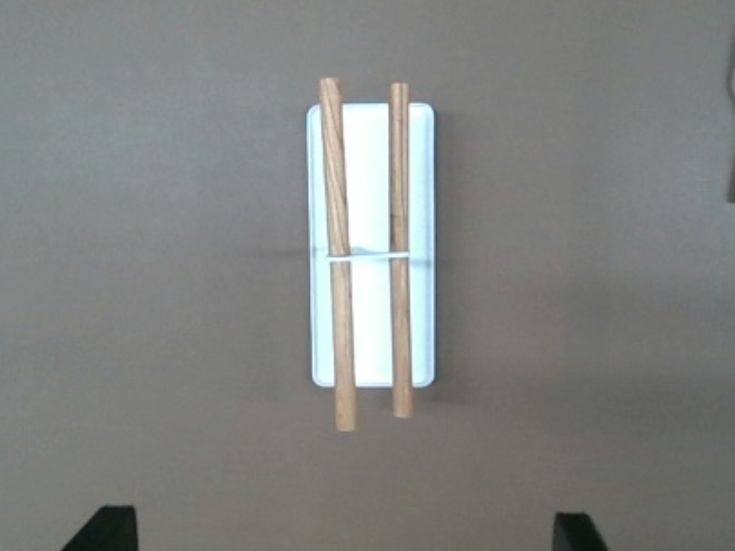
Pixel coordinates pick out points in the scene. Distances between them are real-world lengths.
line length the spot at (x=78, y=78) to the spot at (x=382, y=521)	18 in
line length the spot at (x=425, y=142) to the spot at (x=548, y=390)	9 in
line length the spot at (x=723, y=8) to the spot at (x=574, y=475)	16 in
